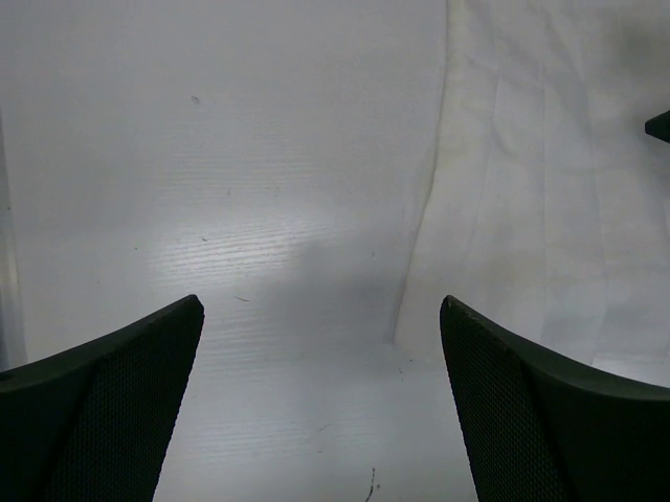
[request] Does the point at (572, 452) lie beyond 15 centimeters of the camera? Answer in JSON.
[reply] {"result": false}
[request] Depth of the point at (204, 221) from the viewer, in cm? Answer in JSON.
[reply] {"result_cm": 33.4}
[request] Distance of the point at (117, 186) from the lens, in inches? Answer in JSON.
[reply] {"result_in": 12.9}
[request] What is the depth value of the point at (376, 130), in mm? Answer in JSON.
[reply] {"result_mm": 345}
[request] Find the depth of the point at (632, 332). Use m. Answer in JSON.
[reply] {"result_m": 0.361}
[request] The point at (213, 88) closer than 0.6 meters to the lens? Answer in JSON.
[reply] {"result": true}
